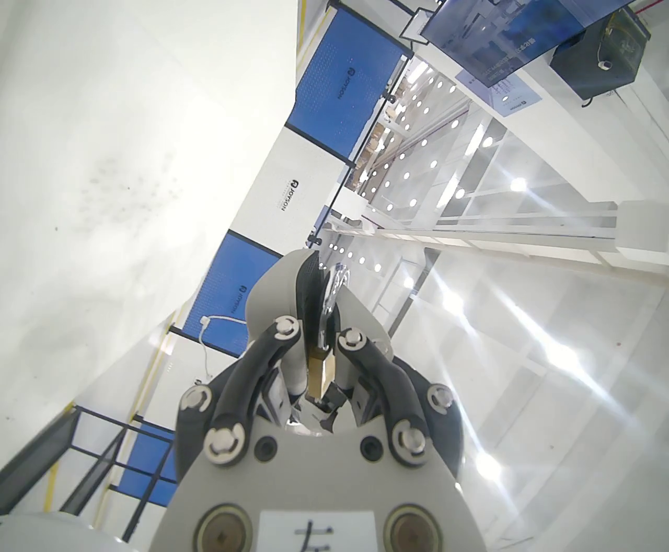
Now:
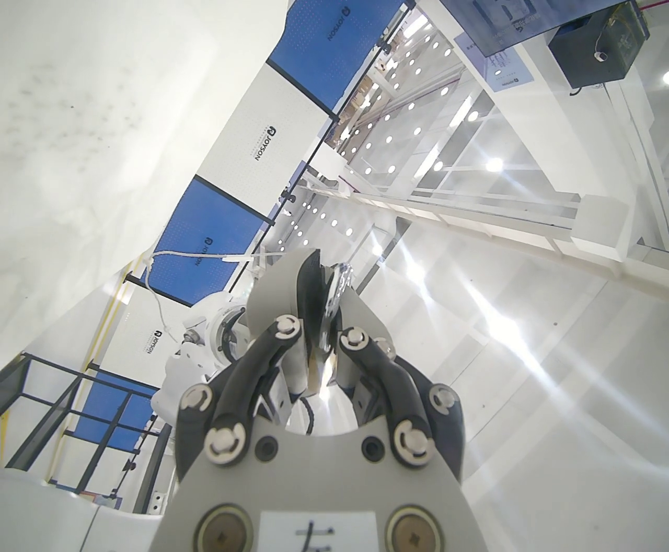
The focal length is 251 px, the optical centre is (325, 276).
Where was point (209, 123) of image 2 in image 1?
[238, 185]
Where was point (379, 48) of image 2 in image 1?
[385, 99]
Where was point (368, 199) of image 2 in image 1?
[393, 234]
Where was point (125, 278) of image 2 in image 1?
[169, 329]
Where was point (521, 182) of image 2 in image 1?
[550, 198]
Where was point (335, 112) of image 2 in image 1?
[351, 159]
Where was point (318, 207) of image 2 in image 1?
[344, 247]
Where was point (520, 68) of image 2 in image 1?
[525, 91]
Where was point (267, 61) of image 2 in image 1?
[286, 125]
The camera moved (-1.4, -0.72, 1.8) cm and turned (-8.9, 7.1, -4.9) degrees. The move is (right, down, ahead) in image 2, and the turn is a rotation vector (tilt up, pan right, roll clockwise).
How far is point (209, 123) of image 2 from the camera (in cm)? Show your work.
Same point in image 1: (238, 185)
Lens distortion: small
Corrected for the turn = (238, 185) rotated by (8.9, -7.1, 4.9) degrees = (204, 122)
Shift in x = 204 - 209 = -5 px, too small to triangulate
Depth ≈ 43.6 cm
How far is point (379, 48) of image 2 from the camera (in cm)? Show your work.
Same point in image 1: (385, 99)
Lens distortion: too large to triangulate
Depth ≈ 244.3 cm
